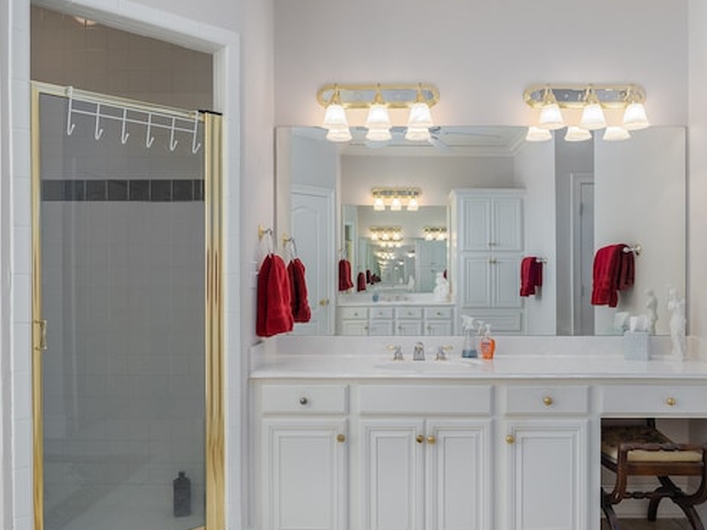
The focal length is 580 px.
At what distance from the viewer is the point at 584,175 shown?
292 cm

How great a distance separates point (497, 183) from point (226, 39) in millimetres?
1466

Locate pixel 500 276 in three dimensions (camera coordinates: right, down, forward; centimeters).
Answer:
(75, 6, 293)

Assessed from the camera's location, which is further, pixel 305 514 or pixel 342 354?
pixel 342 354

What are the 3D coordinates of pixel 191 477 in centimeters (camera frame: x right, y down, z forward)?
(-66, 87, 235)

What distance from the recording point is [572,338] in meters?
2.92

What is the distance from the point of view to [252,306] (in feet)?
8.44

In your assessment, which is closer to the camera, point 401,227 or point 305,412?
point 305,412

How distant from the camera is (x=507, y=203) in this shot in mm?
2944

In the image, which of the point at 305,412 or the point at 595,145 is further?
the point at 595,145

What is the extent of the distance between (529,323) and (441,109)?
1184 mm

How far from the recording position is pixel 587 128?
2.86 m

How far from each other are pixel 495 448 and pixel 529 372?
355 mm

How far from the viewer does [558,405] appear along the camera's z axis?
239 cm

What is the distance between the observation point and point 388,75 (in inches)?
117

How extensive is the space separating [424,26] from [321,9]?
532 millimetres

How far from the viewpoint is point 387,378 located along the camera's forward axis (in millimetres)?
2414

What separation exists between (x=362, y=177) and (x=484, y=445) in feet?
4.76

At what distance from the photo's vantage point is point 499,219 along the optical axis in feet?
9.67

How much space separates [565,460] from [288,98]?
2154 millimetres

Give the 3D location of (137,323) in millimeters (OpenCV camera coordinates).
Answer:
(-842, 231, 2275)
